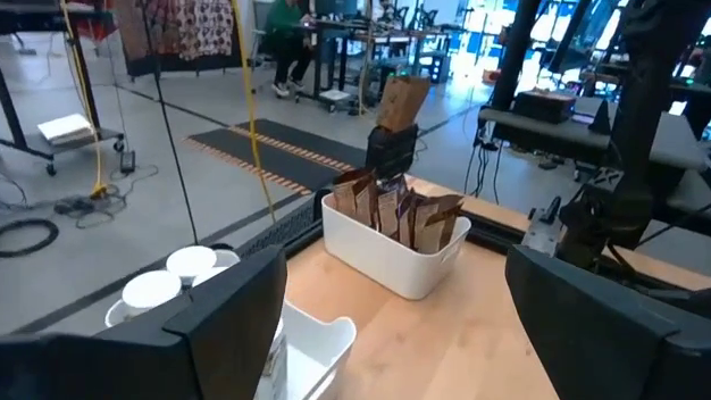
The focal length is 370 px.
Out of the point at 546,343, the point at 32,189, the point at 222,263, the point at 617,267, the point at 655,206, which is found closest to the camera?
the point at 546,343

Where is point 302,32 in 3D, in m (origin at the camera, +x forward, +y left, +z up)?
(4.478, 0.641, 2.036)

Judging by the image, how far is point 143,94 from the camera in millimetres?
4283

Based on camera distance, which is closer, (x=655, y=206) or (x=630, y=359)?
(x=630, y=359)

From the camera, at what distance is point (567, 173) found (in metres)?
3.316

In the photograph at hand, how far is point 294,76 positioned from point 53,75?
2736 mm

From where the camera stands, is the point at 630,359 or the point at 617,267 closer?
the point at 630,359

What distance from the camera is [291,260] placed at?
54.3cm

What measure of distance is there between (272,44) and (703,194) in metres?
4.560

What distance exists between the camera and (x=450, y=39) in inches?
173.20

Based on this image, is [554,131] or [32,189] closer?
[554,131]

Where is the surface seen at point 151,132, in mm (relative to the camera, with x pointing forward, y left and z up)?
(3282, 1813, 601)

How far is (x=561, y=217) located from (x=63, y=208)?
249.8 cm

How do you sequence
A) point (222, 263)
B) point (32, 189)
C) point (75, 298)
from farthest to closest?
point (32, 189), point (75, 298), point (222, 263)

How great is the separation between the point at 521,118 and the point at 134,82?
508.7 cm

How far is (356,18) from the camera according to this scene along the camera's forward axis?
4.601 meters

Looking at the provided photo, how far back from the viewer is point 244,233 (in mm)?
2071

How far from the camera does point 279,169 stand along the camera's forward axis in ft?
9.360

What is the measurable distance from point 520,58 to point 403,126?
72.13 inches

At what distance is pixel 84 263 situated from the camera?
171.9cm

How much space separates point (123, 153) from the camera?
271.2cm

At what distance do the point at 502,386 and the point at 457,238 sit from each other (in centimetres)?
18.6

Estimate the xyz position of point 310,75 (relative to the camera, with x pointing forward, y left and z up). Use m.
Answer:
(4.967, 0.603, 1.673)
